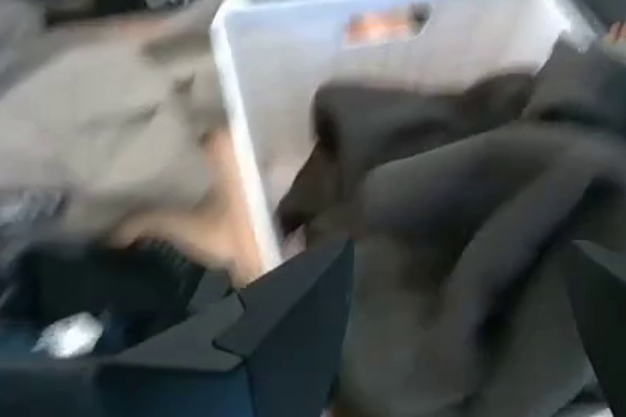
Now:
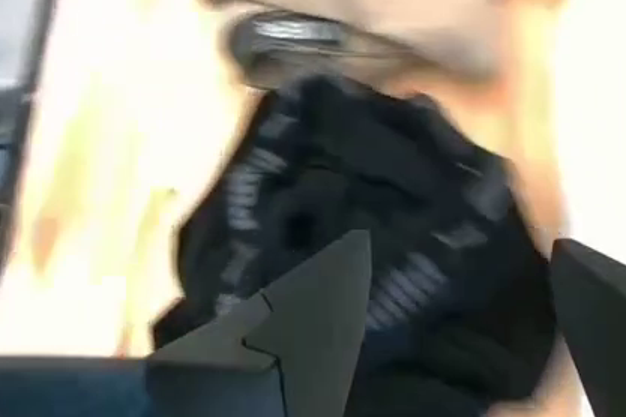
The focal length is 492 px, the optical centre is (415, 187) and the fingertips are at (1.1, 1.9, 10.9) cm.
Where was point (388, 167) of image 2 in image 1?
[116, 305]
